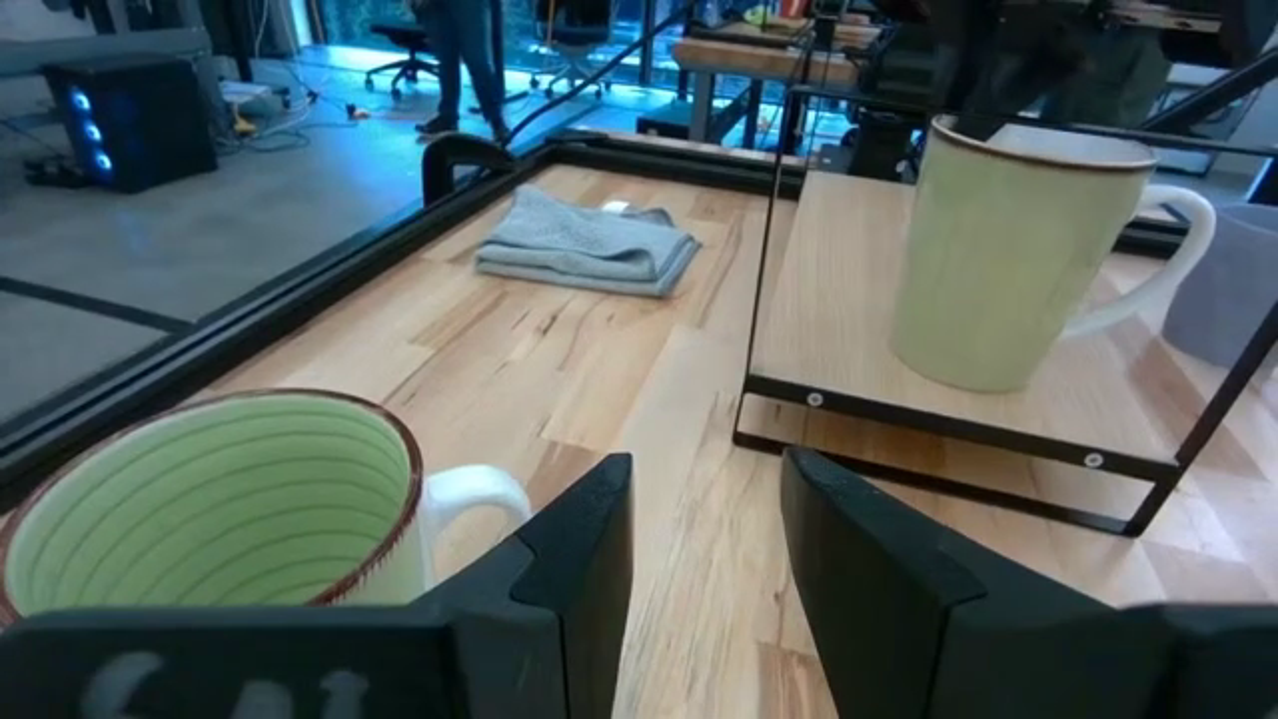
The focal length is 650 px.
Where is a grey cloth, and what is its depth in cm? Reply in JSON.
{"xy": [566, 246], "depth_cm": 51.3}
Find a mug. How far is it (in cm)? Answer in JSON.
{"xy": [254, 500], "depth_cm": 19.1}
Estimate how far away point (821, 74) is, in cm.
183.8
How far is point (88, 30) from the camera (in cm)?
297.9
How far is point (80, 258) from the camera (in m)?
2.294
